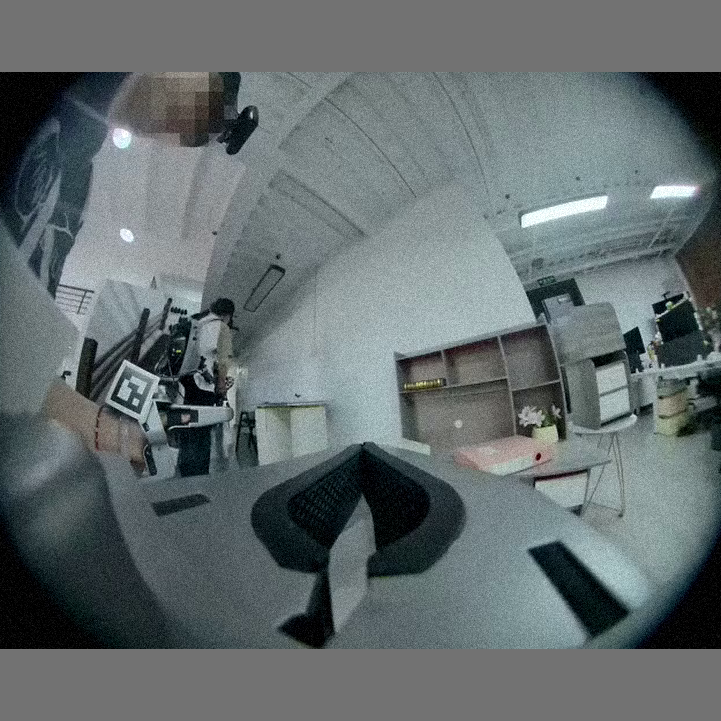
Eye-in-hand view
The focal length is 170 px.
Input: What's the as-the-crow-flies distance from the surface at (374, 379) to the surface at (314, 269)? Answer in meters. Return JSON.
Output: {"result_m": 1.96}
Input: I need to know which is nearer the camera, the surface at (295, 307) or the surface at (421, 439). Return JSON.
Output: {"result": "surface at (421, 439)"}
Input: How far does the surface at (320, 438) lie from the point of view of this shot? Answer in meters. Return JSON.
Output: {"result_m": 1.27}
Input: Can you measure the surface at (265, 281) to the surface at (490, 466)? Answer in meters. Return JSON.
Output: {"result_m": 2.61}
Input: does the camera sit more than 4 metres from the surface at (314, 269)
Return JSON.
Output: {"result": false}
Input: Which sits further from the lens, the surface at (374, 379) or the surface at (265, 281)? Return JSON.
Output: {"result": "surface at (265, 281)"}
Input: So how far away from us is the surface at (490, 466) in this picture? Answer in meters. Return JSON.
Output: {"result_m": 0.41}
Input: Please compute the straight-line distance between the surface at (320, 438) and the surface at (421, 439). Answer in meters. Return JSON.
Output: {"result_m": 0.75}
